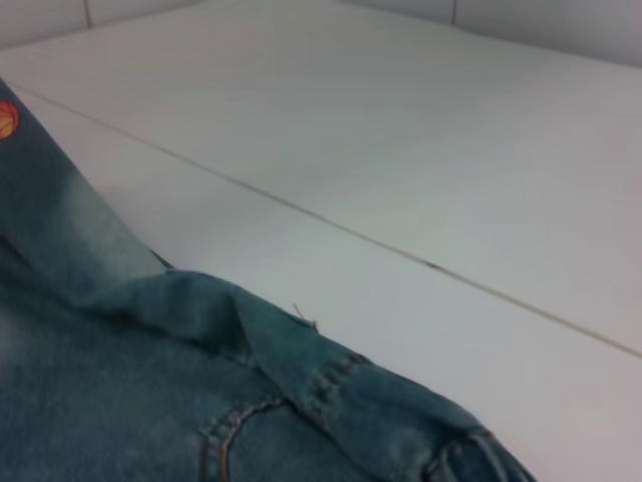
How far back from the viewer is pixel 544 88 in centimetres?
74.0

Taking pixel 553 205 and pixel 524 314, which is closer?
pixel 524 314

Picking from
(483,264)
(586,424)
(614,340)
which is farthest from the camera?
(483,264)

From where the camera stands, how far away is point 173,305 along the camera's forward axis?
359mm

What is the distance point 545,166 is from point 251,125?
29.5 centimetres

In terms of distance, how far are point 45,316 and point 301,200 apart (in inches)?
8.65

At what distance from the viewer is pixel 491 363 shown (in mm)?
359

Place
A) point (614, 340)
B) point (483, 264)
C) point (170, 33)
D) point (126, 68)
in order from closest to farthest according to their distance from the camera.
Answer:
point (614, 340) < point (483, 264) < point (126, 68) < point (170, 33)

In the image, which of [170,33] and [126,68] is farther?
[170,33]

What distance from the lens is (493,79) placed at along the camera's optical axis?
76.3 centimetres

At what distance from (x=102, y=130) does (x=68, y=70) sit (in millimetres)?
192

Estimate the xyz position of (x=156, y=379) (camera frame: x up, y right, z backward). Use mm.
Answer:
(-74, -92, -330)

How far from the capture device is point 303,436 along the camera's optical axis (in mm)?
301

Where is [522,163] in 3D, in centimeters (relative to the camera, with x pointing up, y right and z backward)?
(7.5, 18.4, -57.9)

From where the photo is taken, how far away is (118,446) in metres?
0.295

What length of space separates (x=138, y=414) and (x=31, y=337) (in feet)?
0.304

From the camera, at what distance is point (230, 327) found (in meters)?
0.347

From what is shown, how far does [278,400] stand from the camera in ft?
1.041

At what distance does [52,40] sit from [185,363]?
2.253 feet

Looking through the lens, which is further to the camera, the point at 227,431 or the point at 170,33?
the point at 170,33

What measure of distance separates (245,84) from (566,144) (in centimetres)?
36.9

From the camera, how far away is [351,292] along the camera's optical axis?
0.410m

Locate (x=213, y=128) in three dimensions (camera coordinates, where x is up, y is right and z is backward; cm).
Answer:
(11.8, -11.8, -62.7)
